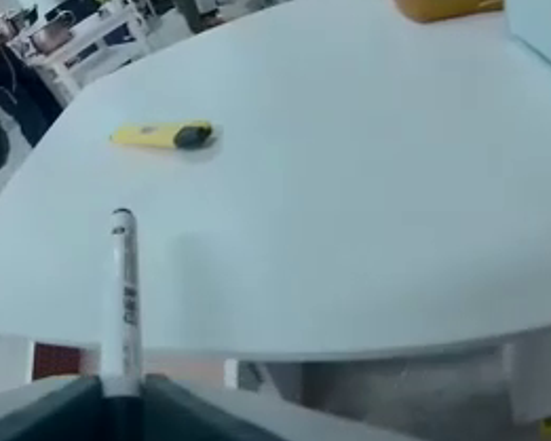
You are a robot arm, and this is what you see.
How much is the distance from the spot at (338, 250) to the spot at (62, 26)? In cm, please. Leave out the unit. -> 188.6
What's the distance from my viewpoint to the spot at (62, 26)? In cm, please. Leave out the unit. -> 128.3
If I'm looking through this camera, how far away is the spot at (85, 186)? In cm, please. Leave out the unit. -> 29.5
